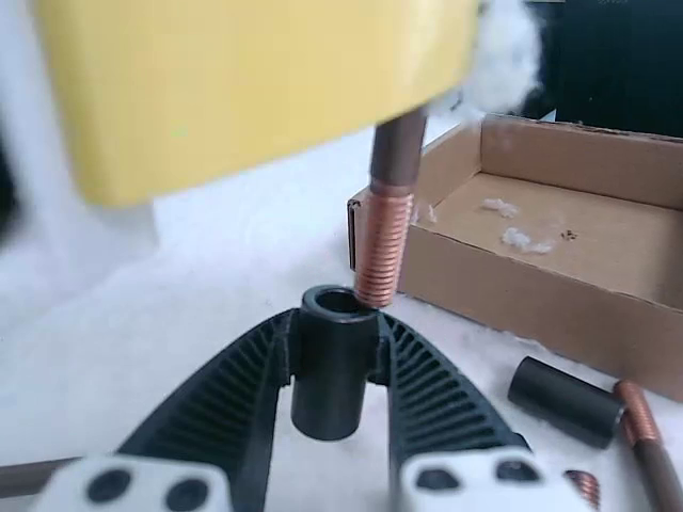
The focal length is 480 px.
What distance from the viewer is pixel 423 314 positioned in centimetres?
22.8

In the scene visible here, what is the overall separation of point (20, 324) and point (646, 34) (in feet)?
2.094

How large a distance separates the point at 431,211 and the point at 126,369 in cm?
18.7

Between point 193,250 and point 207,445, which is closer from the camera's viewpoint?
point 207,445

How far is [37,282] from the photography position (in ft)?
0.879

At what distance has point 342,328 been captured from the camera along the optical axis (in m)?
0.119

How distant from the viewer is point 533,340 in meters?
0.206

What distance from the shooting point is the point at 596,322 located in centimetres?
18.3

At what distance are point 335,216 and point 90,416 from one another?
0.592ft

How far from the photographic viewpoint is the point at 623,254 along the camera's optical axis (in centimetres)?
25.8

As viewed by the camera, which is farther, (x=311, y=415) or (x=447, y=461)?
(x=311, y=415)

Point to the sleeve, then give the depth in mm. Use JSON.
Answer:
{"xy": [333, 386], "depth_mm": 126}

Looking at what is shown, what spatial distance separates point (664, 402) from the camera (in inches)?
7.18

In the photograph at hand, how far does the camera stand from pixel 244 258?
0.919 ft

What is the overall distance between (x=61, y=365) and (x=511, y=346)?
7.82 inches

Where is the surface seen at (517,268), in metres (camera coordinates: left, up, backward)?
(-0.067, -0.005, -0.192)

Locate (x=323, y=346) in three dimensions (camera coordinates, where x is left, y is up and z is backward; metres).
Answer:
(0.007, -0.023, -0.122)
